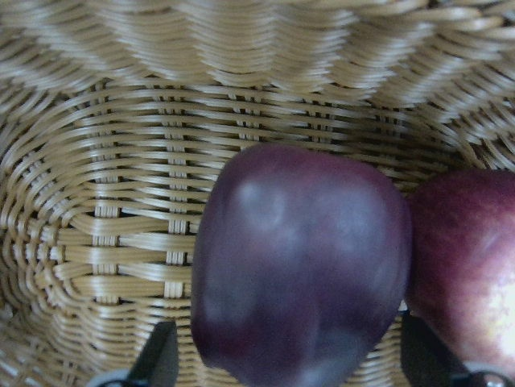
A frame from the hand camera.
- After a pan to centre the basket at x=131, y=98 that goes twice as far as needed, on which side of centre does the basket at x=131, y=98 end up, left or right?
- Right.
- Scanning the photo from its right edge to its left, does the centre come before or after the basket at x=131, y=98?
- Before.
